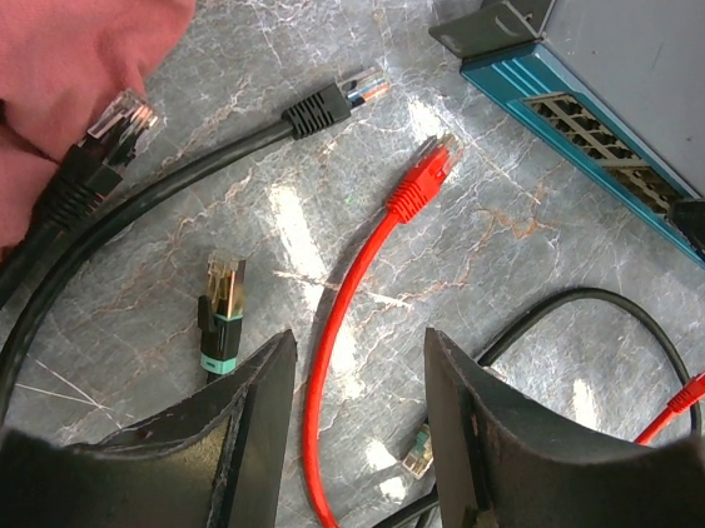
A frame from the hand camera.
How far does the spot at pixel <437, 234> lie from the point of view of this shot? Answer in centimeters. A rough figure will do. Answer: 22
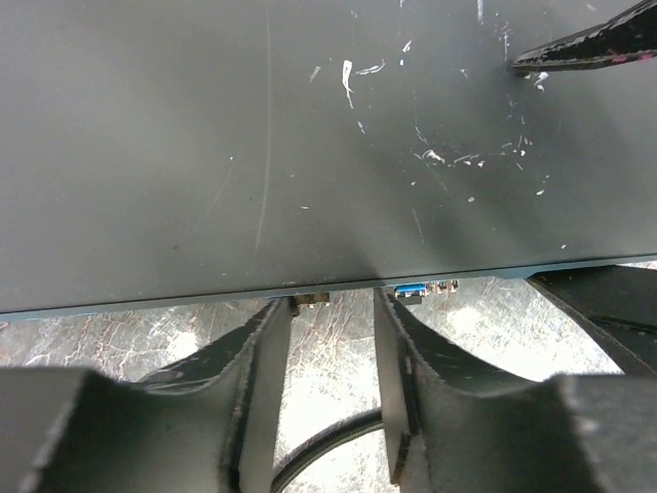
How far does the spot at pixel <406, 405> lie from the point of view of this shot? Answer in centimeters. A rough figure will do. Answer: 8
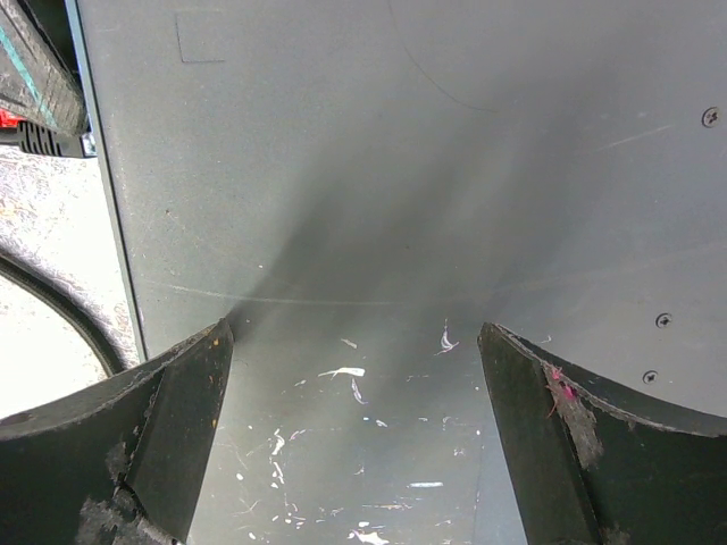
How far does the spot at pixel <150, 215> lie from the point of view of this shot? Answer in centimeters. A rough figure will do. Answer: 14
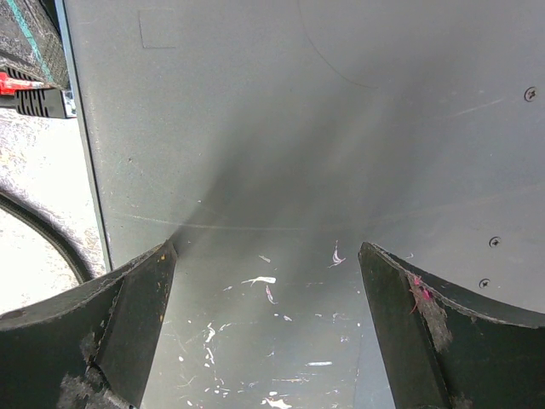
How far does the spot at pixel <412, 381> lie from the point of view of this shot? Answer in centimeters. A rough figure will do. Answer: 10
